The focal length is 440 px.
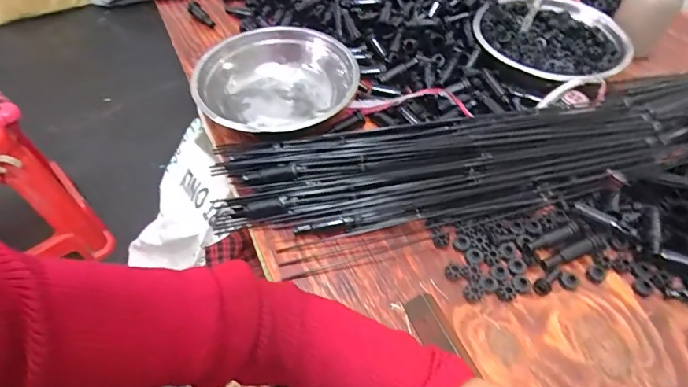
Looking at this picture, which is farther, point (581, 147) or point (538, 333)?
point (581, 147)

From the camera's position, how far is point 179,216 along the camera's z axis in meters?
1.04

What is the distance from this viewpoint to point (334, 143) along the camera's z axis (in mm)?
543

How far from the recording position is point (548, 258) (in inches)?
19.36

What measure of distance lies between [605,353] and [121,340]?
1.408 feet

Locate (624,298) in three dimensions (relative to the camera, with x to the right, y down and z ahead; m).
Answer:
(0.296, 0.110, 0.475)

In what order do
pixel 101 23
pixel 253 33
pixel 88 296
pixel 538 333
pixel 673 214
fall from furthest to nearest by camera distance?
pixel 101 23, pixel 253 33, pixel 673 214, pixel 538 333, pixel 88 296

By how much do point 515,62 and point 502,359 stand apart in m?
0.41

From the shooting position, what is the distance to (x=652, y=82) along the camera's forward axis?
0.71 m

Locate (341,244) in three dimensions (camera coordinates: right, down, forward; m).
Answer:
(-0.003, 0.057, 0.500)

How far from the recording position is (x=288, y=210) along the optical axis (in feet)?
1.66

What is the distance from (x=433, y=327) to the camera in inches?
17.34

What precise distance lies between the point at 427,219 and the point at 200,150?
0.65 metres

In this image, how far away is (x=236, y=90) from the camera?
66.2 centimetres

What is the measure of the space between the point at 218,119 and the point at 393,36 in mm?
331

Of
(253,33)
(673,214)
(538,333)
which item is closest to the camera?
(538,333)

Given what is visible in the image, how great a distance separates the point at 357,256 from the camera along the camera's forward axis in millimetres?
496

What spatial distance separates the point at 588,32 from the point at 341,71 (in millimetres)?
442

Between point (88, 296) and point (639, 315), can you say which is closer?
point (88, 296)

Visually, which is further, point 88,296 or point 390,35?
point 390,35

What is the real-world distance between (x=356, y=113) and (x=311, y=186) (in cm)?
15.2

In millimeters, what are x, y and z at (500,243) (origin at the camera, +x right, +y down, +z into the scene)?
(174, 56, 499)

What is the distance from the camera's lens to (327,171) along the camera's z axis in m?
0.52
